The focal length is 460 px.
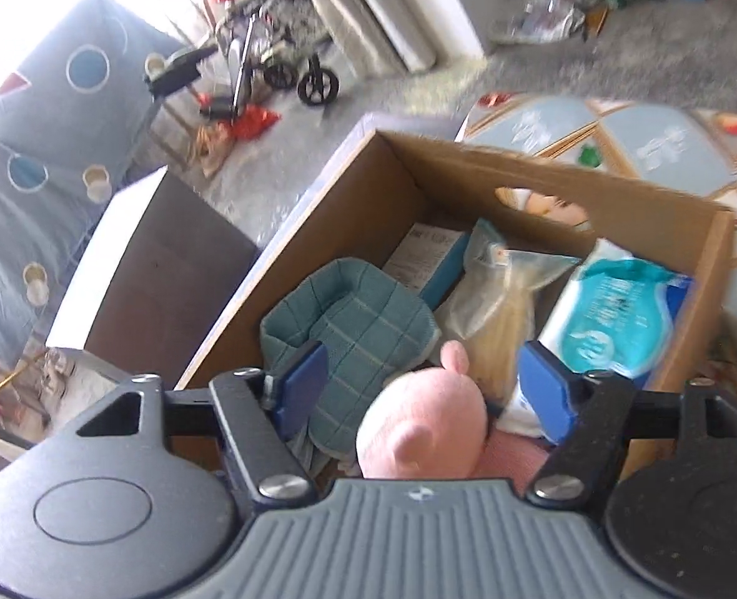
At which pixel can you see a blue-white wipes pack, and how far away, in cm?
(615,313), 26.6 cm

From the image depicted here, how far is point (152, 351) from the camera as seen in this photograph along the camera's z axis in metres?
1.182

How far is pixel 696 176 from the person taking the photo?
0.327 meters

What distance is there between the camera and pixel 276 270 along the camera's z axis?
374 mm

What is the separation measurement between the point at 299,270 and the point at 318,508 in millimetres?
336

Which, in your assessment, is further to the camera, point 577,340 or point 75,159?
point 75,159

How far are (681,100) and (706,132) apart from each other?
78.5cm

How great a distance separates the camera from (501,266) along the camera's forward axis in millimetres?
339

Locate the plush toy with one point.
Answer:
[425, 423]

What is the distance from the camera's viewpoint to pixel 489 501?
55mm

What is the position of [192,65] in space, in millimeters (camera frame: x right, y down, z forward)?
(-754, -928, 1656)

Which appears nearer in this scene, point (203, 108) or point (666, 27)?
point (666, 27)

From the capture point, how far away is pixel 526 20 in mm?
1279

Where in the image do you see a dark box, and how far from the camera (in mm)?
(159, 260), 1215 mm

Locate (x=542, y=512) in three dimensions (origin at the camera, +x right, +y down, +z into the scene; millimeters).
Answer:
(21, 28, 53)

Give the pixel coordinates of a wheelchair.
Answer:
(272,48)

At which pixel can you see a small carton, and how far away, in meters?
(428, 254), 0.396 meters

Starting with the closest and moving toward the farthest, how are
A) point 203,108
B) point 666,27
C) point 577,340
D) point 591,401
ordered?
point 591,401 → point 577,340 → point 666,27 → point 203,108

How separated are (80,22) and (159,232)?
139.0 centimetres

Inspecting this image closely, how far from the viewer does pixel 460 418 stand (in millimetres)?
271

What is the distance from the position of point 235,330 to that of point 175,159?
7.062ft

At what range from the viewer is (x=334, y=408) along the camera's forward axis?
37.4 cm
